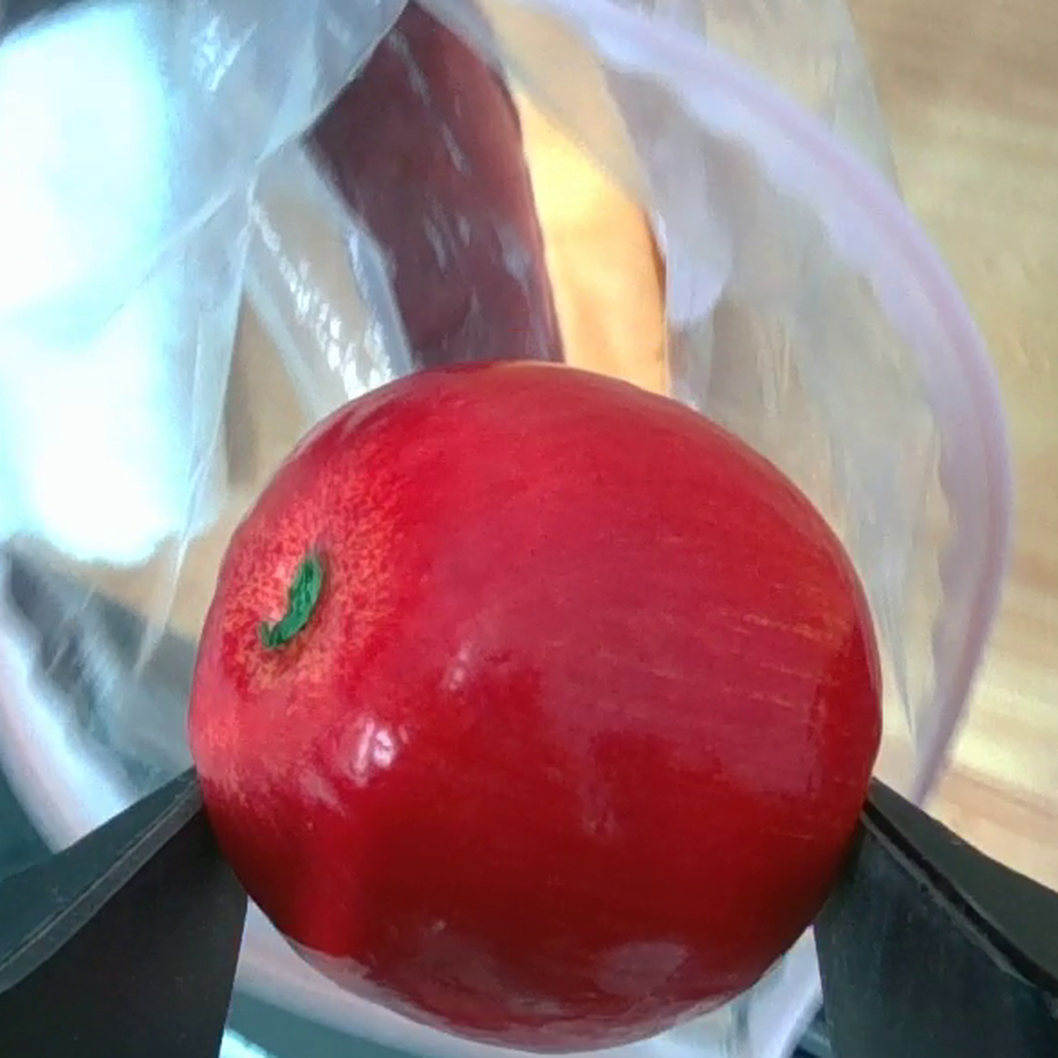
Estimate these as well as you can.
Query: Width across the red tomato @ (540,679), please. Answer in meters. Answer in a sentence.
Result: I'd put it at 0.069 m.
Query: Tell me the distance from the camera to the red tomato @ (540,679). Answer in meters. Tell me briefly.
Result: Depth: 0.103 m.
